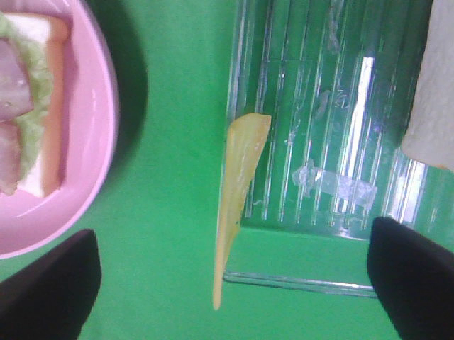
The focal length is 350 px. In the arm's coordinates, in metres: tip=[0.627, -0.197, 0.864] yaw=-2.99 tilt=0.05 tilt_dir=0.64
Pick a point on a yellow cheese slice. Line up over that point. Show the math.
Yellow cheese slice: at (237, 176)
Spot straight below the gripper: (230, 176)
Offset right in the image ≈ 0.003 m
Offset up in the image ≈ -0.005 m
Image right, in the arm's axes = (cos(yaw), sin(yaw)) = (cos(-2.99), sin(-2.99)) = (-0.989, -0.151)
Image up, in the arm's axes = (-sin(yaw), cos(yaw)) = (0.151, -0.989)
Move = offset right * image right + offset up * image up = 0.003 * (-0.989, -0.151) + (-0.005) * (0.151, -0.989) = (-0.004, 0.004) m
Target = tip + move = (0.627, -0.197) + (-0.004, 0.004) = (0.623, -0.193) m
Distance to move = sqrt((-0.004)^2 + 0.004^2) = 0.006 m
Lined up before the move (within 0.02 m)? 0.006 < 0.02, so yes
